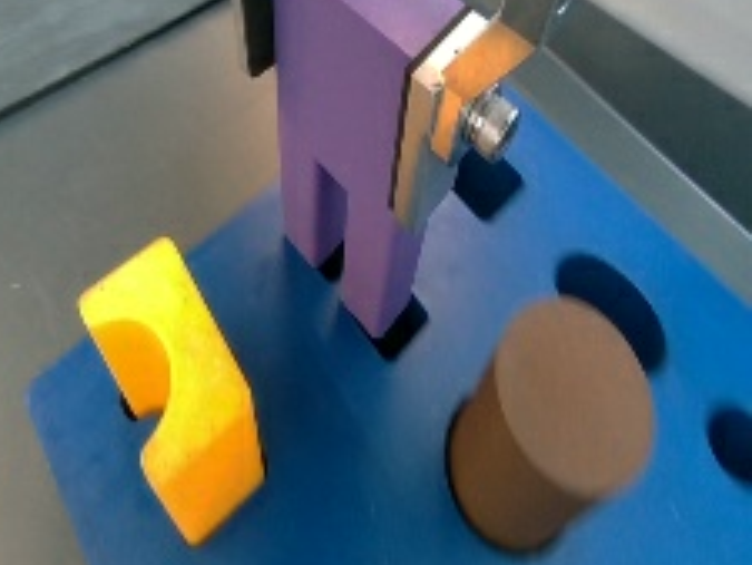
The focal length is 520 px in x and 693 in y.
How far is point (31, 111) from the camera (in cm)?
31.0
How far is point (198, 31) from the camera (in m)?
0.34
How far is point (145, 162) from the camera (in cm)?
29.4
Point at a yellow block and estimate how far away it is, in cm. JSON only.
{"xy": [152, 322], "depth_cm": 14.0}
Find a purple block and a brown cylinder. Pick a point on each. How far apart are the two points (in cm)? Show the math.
Purple block: at (352, 18), depth: about 12.0 cm
Brown cylinder: at (559, 419), depth: about 13.0 cm
Difference in the image plane: about 9.0 cm
Depth difference = 13.0 - 12.0 = 1.0 cm
Straight-line distance = sqrt(difference in the image plane^2 + depth difference^2) = sqrt(9.0^2 + 1.0^2) = 9.1 cm
